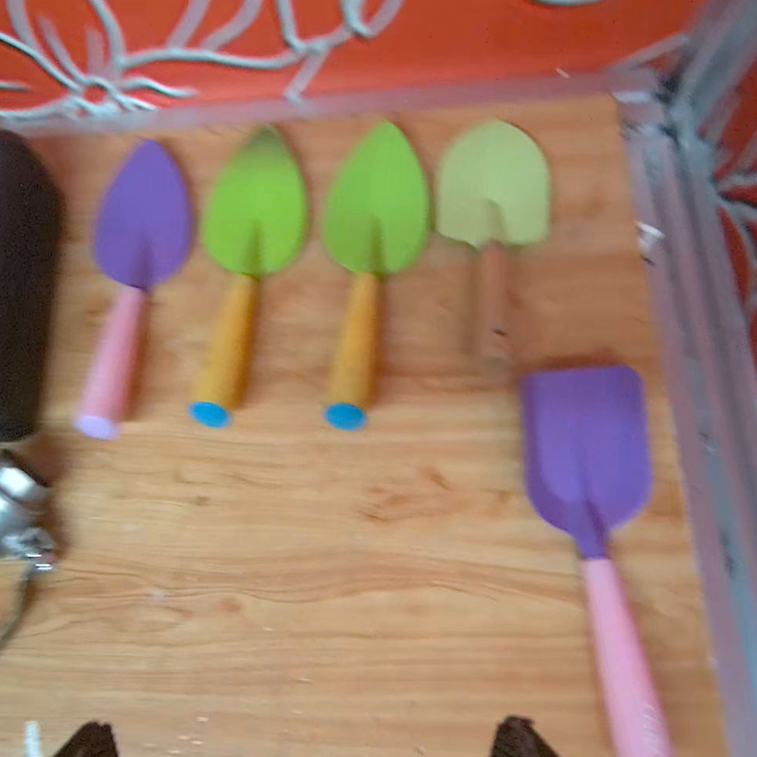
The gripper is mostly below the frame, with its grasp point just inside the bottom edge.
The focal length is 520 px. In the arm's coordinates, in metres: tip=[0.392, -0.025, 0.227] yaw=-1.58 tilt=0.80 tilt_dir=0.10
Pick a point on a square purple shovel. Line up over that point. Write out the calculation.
Square purple shovel: pixel (587, 458)
Spot straight below the gripper: (349, 677)
Offset right in the image ≈ 0.139 m
Offset up in the image ≈ 0.112 m
Image right, in the arm's axes = (cos(yaw), sin(yaw)) = (cos(-1.58), sin(-1.58)) = (-0.009, -1.000)
Image up, in the arm's axes = (-sin(yaw), cos(yaw)) = (1.000, -0.009)
Move = offset right × image right + offset up × image up = 0.139 × (-0.009, -1.000) + 0.112 × (1.000, -0.009) = (0.111, -0.140) m
Goal = tip + move = (0.392, -0.025) + (0.111, -0.140) = (0.503, -0.165) m
Length of the move = √(0.111² + (-0.140)²) = 0.179 m
Already lined up (within 0.02 m)? 0.179 ≥ 0.02, so no
